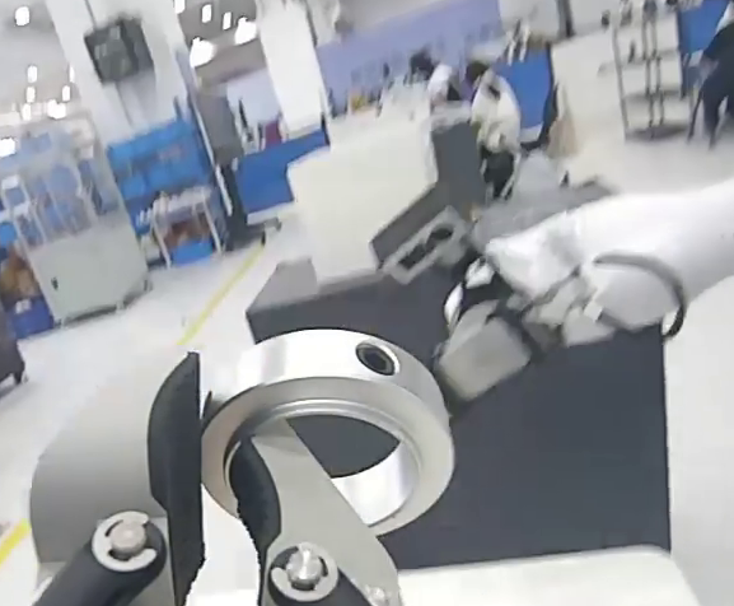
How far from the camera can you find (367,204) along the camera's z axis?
1.261m

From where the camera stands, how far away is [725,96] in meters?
6.091

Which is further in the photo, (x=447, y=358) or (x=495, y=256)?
(x=495, y=256)

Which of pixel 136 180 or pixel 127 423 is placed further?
pixel 136 180

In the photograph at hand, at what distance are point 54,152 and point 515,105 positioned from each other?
4347 mm

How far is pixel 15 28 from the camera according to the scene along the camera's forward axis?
6590mm

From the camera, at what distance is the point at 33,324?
244.98 inches

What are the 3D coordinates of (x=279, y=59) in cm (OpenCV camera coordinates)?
(-104.8, -285.3, 765.6)

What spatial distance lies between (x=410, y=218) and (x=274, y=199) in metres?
7.365

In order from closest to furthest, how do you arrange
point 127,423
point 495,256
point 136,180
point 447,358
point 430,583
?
point 127,423 < point 447,358 < point 495,256 < point 430,583 < point 136,180

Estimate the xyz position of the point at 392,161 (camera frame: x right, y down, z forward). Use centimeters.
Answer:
(4.2, -26.2, 124.7)

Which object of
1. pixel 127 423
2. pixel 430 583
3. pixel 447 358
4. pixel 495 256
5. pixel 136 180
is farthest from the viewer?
pixel 136 180

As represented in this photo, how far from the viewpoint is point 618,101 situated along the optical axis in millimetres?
7098

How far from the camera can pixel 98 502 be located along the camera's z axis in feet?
0.277

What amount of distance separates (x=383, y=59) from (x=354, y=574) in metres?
7.932

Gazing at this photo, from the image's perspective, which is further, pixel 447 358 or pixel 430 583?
pixel 430 583

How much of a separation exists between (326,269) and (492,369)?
841 millimetres

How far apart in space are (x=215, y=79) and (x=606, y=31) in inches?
165.77

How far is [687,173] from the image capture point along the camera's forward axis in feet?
17.051

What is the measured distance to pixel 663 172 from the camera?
5376 millimetres

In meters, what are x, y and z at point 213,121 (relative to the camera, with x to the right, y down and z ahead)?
(-1.717, -2.046, 7.055)

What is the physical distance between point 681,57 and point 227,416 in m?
7.549

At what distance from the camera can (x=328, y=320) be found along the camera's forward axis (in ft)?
4.073
